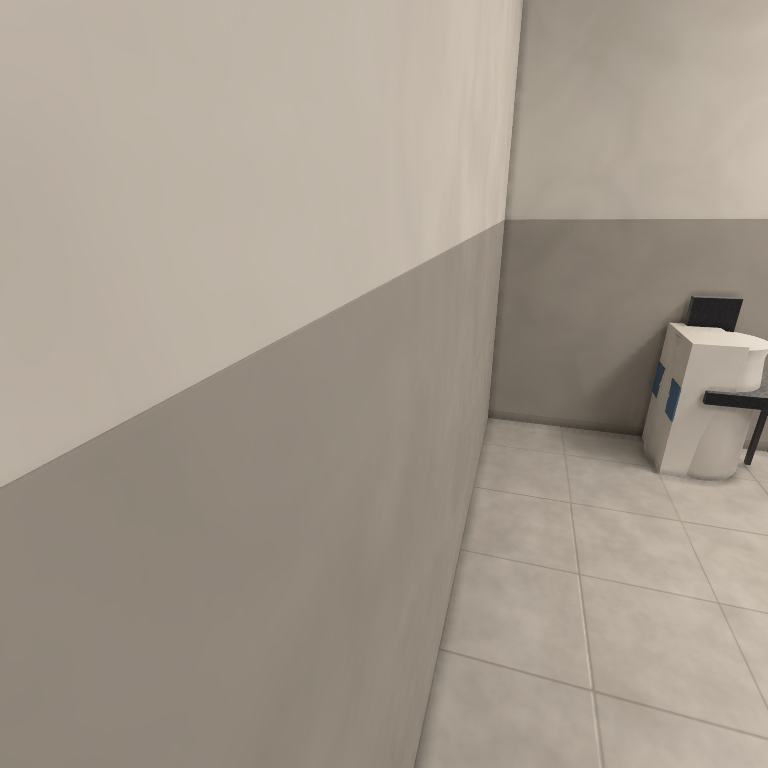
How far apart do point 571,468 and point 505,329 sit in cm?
87.8

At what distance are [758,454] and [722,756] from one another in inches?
73.86

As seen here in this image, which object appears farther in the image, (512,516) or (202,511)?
(512,516)

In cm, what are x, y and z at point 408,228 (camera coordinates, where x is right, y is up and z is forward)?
(3.0, 19.0, 53.8)

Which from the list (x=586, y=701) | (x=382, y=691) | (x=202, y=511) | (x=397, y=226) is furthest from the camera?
(x=586, y=701)

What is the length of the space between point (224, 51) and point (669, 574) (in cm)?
204.2

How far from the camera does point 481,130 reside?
3.618ft

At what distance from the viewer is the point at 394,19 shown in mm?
415

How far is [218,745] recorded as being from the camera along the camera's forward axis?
0.832 feet

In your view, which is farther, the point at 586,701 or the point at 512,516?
the point at 512,516

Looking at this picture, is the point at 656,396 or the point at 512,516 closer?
the point at 512,516

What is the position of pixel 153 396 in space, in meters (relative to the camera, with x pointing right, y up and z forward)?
(-0.096, -0.005, 0.183)

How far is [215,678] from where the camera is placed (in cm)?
24.4

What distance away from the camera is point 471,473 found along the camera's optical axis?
6.475 feet

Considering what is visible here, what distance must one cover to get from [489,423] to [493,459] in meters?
0.436

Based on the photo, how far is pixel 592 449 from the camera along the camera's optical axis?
2.498 m

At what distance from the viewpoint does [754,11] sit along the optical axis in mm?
1855

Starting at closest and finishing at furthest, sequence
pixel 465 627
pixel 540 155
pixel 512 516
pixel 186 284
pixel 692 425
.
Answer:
pixel 186 284
pixel 465 627
pixel 512 516
pixel 692 425
pixel 540 155

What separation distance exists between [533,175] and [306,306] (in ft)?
7.924

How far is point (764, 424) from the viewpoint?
7.225 feet

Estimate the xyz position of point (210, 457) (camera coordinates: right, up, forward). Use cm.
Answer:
(-8.7, -3.7, 22.0)

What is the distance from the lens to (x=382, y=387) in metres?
0.497

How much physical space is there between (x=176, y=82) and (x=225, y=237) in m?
0.063
